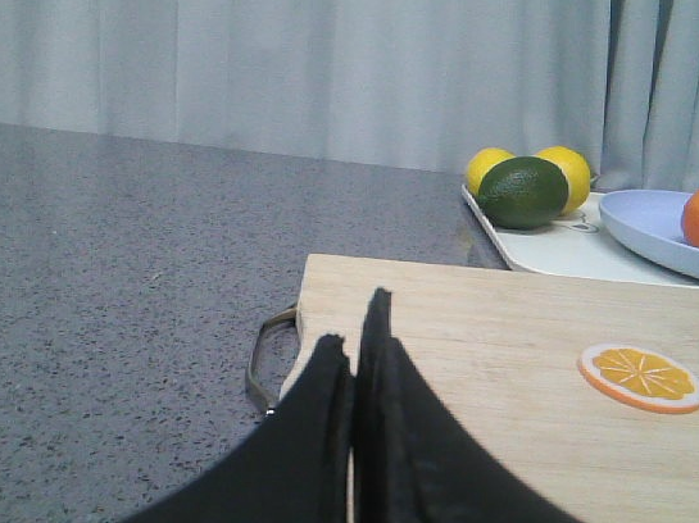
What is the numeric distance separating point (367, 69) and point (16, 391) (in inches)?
22.04

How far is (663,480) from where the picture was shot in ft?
0.79

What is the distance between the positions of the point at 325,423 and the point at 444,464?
18mm

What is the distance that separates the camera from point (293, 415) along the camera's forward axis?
90 mm

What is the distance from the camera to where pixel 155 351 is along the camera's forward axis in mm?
318

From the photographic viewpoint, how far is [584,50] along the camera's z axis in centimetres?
71.4

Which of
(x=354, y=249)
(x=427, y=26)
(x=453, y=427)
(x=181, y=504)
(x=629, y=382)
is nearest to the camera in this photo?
(x=181, y=504)

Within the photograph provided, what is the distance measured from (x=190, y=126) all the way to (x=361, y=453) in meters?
0.71

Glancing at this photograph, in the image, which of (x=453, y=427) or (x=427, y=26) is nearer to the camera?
(x=453, y=427)

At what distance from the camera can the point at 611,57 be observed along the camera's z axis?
2.374 ft

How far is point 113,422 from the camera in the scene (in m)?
0.26

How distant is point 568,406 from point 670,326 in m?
0.13

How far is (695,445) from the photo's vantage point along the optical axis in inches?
10.29

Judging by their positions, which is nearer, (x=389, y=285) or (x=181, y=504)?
(x=181, y=504)

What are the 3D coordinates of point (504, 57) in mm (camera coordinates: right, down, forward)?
(182, -240, 728)

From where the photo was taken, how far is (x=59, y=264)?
16.00 inches

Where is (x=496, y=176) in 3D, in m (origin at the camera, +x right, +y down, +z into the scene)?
(0.130, -0.075, 0.550)

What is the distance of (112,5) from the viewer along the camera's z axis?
706 millimetres

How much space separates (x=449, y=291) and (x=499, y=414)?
0.411 feet

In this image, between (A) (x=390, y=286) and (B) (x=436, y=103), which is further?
(B) (x=436, y=103)

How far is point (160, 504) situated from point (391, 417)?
3.4 cm

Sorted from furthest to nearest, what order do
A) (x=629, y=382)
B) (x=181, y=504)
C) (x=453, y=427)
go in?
(x=629, y=382), (x=453, y=427), (x=181, y=504)

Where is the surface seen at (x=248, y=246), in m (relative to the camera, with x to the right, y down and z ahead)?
(-0.075, -0.011, 0.470)
